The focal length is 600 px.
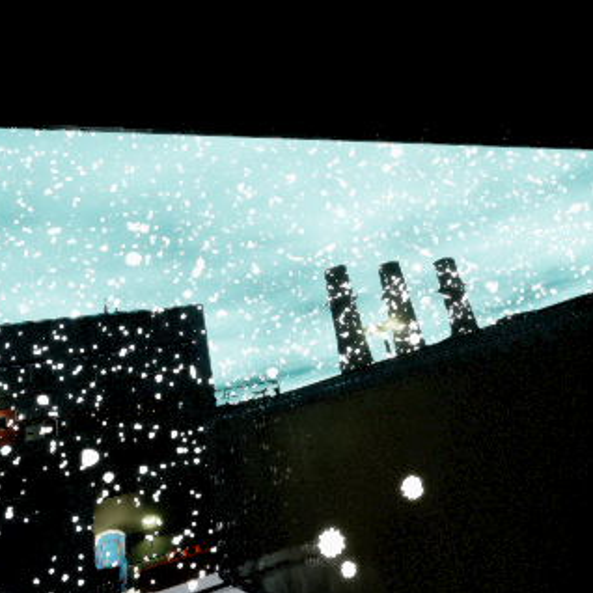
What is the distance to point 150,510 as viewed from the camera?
37480 millimetres

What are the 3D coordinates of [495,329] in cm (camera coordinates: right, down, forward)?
(157, 22, 459)

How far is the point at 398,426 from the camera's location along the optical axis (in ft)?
19.7

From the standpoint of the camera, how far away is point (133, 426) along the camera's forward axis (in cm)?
3540

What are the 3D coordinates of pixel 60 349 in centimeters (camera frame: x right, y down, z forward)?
(-1359, 260, 3821)

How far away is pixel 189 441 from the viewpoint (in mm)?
39282

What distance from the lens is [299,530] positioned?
863 centimetres

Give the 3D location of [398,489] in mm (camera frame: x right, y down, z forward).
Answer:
(1040, 1799, 6131)

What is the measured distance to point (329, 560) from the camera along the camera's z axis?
7.81 m

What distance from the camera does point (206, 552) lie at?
2995cm

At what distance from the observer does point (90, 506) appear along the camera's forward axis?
29.0 meters

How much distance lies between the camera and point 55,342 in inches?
1505
